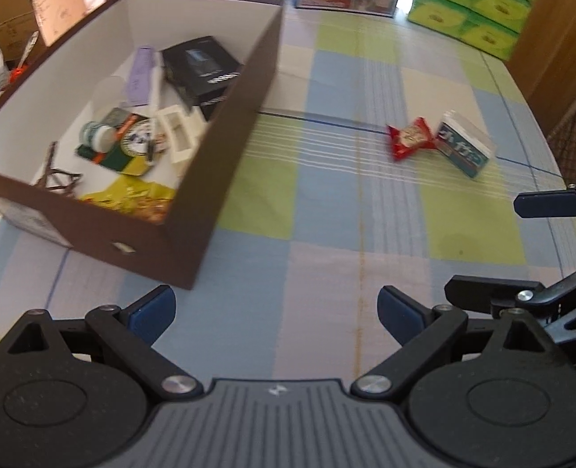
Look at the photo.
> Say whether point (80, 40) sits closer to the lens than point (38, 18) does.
Yes
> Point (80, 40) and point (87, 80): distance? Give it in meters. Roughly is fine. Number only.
0.06
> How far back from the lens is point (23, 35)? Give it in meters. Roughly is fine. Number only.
0.69
